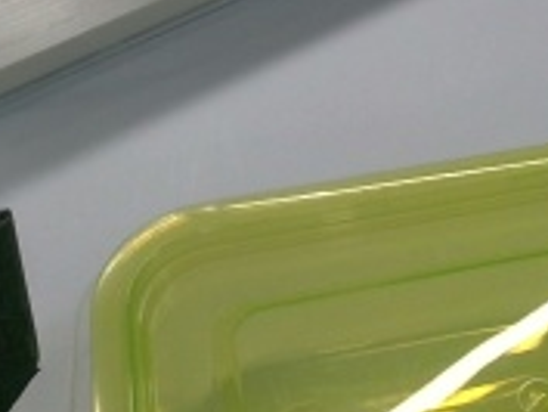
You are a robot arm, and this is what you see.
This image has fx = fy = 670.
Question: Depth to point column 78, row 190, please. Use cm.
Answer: 21.9

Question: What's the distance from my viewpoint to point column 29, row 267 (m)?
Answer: 0.200

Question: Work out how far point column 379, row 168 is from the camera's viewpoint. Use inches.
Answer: 8.4

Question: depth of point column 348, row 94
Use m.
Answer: 0.238

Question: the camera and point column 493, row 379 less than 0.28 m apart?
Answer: Yes

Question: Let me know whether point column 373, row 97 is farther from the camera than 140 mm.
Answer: Yes

